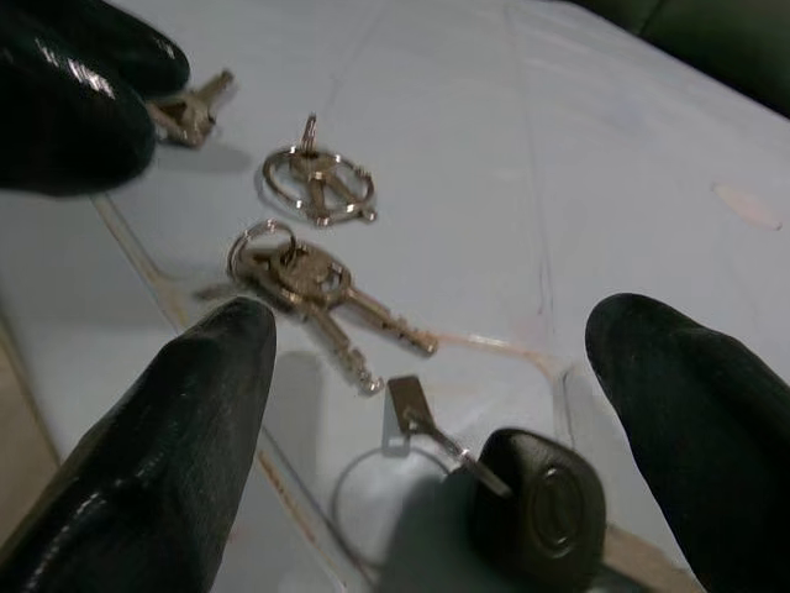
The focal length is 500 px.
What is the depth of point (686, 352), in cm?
7.5
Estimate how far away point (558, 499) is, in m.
0.11
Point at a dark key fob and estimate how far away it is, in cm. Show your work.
Pixel: (541, 534)
Edge pixels: (473, 498), (605, 522)
Apparent span = √((605 - 473)² + (522 - 498)²) = 134 px
Actual span ≈ 3.1 cm
Depth = focal length · actual span / apparent span = 500 · 3.1 / 134 = 11.6 cm
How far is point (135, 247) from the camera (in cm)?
13.8
